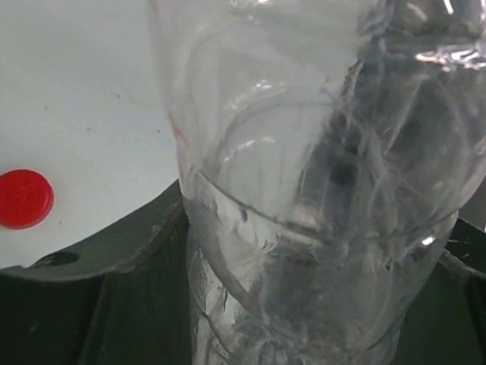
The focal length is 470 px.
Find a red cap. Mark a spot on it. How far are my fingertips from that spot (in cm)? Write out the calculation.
Where the fingertips would meet: pixel (293, 172), depth ≈ 14.9 cm
Red cap: pixel (22, 197), depth ≈ 25.0 cm
Forward = object depth − fingertip depth = 25.0 − 14.9 = 10.1 cm
Right of the fingertips ≈ -14.9 cm
Down from the fingertips ≈ 2.6 cm
Total distance = √(forward² + right² + down²) = √(10.1² + (-14.9)² + 2.6²) = 18.2 cm
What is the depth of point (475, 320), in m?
0.061
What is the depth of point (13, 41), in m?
0.285
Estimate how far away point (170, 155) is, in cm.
29.7
